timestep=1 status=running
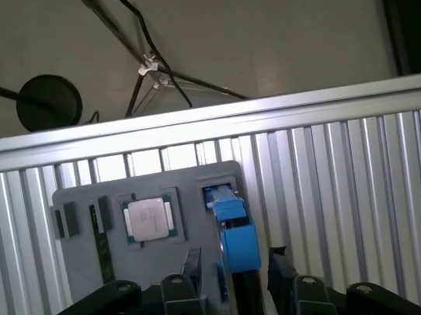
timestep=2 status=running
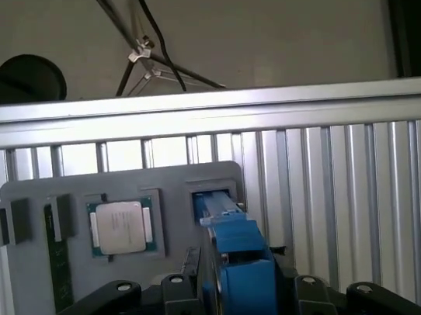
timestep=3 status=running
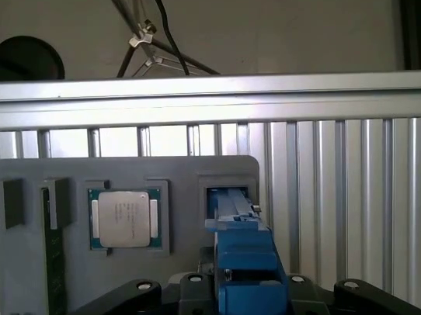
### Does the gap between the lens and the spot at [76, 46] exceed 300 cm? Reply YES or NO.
NO.

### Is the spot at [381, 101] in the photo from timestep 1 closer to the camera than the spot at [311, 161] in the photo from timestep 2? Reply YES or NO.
NO.

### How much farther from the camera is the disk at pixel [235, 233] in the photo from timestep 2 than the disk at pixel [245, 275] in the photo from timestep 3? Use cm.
2.1 cm.

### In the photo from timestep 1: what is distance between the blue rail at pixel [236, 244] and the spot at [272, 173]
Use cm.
17.0 cm.

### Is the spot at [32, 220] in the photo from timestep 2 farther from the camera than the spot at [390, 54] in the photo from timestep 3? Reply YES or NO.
NO.

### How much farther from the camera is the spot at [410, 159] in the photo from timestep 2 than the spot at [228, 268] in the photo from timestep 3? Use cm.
17.7 cm.

